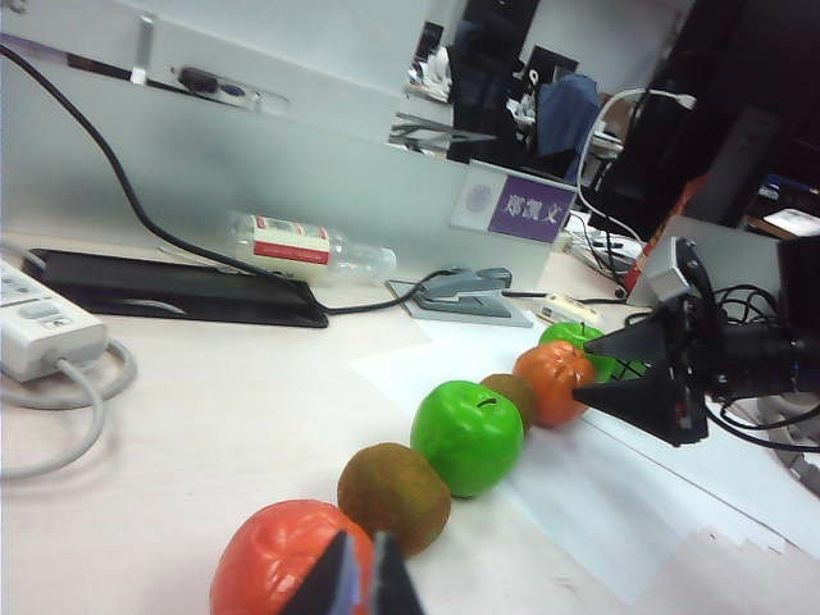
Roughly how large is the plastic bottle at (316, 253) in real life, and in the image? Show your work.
Real size ≈ 19.5 cm
Edges: (230, 239), (394, 267)
Apparent size = √((394 - 230)² + (267 - 239)²) = 166 px
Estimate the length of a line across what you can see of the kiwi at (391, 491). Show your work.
Real size ≈ 6.9 cm
Edges: (353, 457), (439, 534)
Apparent size = √((439 - 353)² + (534 - 457)²) = 115 px
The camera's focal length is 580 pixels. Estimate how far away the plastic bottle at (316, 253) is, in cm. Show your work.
Distance = focal length × real size / apparent size = 580 × 19.5 / 166 = 68.1 cm
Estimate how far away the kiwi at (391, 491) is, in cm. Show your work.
Distance = focal length × real size / apparent size = 580 × 6.9 / 115 = 34.8 cm
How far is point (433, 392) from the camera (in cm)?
41.9
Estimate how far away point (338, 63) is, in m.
0.742
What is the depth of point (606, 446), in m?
0.552
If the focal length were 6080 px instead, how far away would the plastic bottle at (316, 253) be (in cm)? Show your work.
Distance = focal length × real size / apparent size = 6080 × 19.5 / 166 = 714.2 cm
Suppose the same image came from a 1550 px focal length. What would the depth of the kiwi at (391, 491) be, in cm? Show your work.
Distance = focal length × real size / apparent size = 1550 × 6.9 / 115 = 93.0 cm
